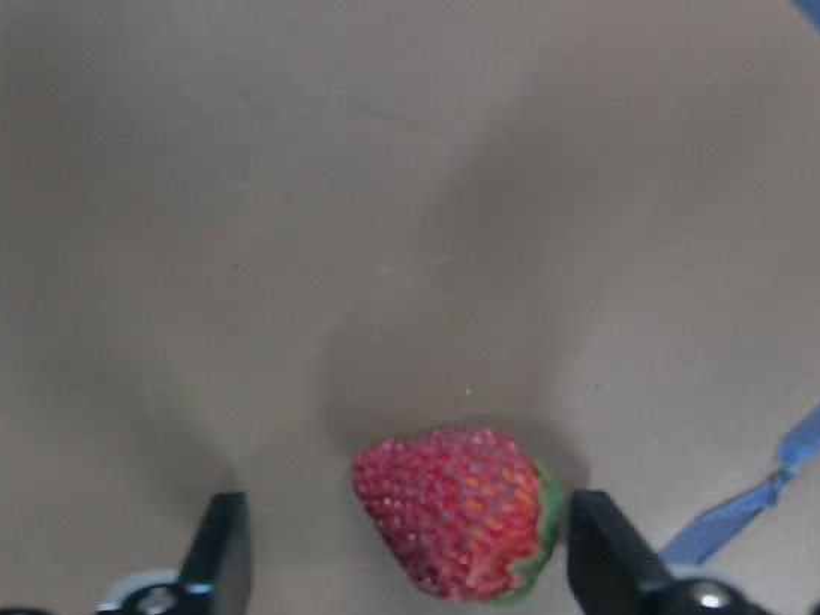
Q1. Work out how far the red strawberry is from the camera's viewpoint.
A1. Roughly 12.2cm.

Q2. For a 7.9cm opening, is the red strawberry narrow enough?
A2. Yes.

